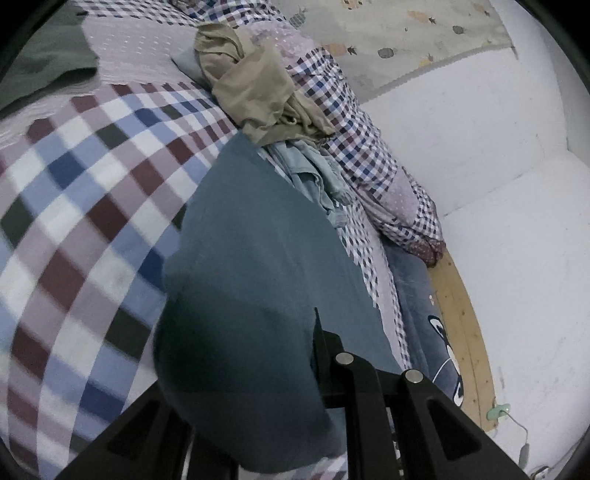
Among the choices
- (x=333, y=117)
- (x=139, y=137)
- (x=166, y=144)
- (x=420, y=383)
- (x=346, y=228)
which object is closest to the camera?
(x=420, y=383)

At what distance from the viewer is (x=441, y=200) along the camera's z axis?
1.380 metres

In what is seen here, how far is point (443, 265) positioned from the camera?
1.216 meters

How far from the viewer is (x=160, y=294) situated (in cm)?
12.5

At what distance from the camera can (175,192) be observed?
15.8cm

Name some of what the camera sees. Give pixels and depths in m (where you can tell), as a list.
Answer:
- pale blue garment (313, 174): 0.397 m
- white wall (461, 129): 0.976 m
- tan garment (254, 92): 0.281 m
- checked bedspread (74, 207)
- small-checked quilt (369, 155): 0.808 m

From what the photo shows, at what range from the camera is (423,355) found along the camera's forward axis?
0.714 meters

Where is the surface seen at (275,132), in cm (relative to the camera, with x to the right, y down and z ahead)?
(-2.5, -21.4, 35.3)

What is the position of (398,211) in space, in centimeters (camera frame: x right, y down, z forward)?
(50.2, -20.9, 95.7)

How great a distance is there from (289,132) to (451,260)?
4.414 feet

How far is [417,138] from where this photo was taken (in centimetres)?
110.2

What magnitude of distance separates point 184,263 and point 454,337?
129.3cm

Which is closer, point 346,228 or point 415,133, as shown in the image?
point 346,228

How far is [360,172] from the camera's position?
0.842 meters

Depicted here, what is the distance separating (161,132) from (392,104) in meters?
1.324

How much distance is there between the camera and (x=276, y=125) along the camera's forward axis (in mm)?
345

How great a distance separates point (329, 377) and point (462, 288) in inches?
55.25

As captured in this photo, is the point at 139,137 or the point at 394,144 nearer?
the point at 139,137
